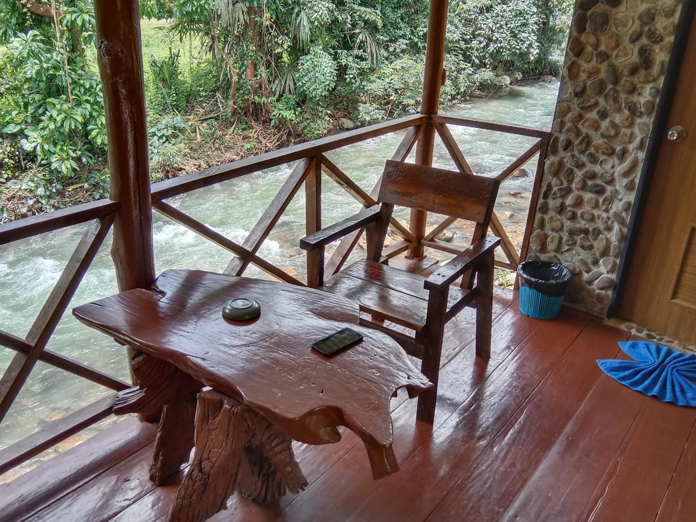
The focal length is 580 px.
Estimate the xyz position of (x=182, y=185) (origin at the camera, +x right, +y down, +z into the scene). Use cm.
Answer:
(-63, -29, 222)

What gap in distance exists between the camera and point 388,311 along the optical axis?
2.32 metres

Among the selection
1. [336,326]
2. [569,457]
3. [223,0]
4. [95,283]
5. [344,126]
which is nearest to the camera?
[336,326]

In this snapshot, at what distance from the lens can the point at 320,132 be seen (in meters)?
9.34

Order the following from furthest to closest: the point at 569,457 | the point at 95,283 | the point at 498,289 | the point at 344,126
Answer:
the point at 344,126 → the point at 95,283 → the point at 498,289 → the point at 569,457

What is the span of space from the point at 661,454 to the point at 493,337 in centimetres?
95

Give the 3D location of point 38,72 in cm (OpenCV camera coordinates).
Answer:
(-350, -214, 661)

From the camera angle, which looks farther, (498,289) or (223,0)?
(223,0)

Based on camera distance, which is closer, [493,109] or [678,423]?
[678,423]

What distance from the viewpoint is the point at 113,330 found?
1664 millimetres

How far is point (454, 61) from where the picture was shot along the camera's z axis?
34.7 ft

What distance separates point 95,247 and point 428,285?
46.6 inches

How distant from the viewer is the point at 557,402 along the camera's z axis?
2.50 m

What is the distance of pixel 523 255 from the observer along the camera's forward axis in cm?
342

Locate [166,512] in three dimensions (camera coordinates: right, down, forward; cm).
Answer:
(-59, 82, 189)

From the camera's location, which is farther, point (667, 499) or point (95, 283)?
point (95, 283)

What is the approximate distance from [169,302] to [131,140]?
0.56 m

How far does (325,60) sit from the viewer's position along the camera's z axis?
8.90 m

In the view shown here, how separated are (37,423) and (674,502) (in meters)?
3.77

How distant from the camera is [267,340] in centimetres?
166

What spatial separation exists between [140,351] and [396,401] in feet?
3.65

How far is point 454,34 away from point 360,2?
1975mm

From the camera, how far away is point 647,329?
303 centimetres
